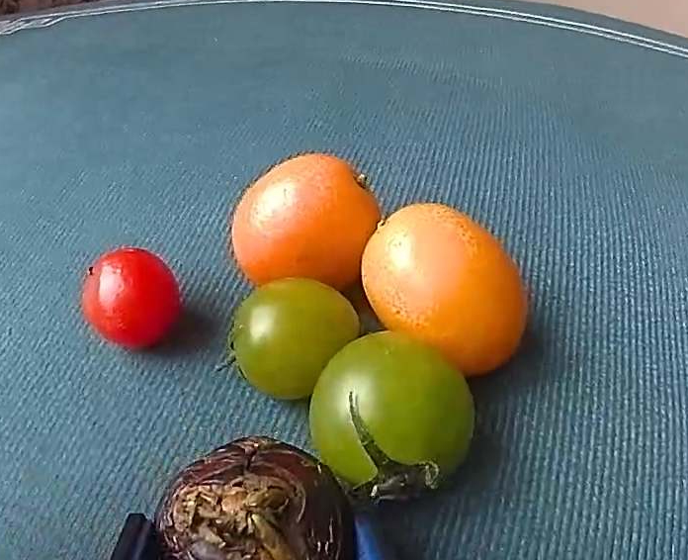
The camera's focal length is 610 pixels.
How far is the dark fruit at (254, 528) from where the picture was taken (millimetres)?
Roughly 100 mm from the viewpoint.
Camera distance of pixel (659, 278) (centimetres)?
That's 18.0 cm.
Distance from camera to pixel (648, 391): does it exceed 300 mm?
No
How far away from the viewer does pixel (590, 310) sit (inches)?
That's 6.7 in.
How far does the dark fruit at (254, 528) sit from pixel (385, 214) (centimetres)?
roughly 12.4 cm
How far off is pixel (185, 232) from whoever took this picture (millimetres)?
Close to 196 mm.
